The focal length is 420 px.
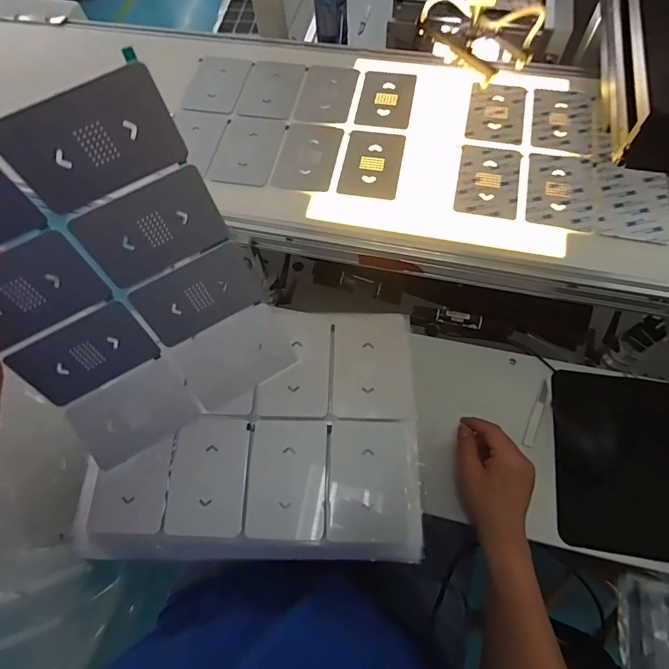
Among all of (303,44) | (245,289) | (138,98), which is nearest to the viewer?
(138,98)

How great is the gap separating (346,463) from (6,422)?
47.4 centimetres

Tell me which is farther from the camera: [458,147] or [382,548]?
[458,147]

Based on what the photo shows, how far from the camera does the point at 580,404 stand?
54.4cm

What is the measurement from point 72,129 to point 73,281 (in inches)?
5.17

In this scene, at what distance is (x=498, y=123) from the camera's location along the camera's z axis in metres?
0.556

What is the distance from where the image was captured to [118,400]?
1.454ft

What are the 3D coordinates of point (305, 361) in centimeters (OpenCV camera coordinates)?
(-3.3, 3.1, 48.1)

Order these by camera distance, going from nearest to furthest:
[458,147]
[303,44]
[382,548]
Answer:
1. [382,548]
2. [458,147]
3. [303,44]

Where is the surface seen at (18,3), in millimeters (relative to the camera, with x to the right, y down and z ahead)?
(-560, -587, 750)

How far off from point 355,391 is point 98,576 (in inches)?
37.19

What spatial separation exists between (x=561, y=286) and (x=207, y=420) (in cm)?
42.3

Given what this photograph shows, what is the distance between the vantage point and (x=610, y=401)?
535mm

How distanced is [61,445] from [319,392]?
45.6 centimetres

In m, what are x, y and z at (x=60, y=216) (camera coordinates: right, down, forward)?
(-0.217, -0.093, 0.335)

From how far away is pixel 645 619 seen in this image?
0.459m

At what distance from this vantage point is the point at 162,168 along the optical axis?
348 millimetres

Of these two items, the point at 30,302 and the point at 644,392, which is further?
the point at 644,392

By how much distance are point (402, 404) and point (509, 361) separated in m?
0.215

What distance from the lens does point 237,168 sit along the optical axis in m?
0.547

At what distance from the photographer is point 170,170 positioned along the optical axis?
35.0cm

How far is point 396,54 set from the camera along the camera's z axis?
625 mm

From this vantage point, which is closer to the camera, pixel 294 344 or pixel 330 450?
pixel 330 450
